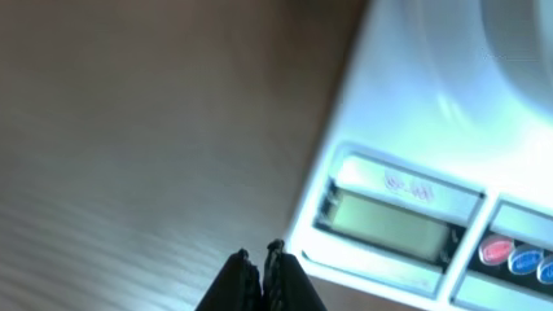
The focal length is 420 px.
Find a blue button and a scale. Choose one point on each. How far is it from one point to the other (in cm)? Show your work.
Blue button: at (526, 258), depth ≈ 18.7 cm
Scale: at (477, 215), depth ≈ 18.3 cm
Offset across the image ≈ 3.2 cm
Depth offset = 18.7 - 18.3 = 0.4 cm
Distance = √(offset across the image² + depth offset²) = √(3.2² + 0.4²) = 3.2 cm
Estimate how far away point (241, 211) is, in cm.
20.0
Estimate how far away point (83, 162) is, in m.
0.20
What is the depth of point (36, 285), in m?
0.20
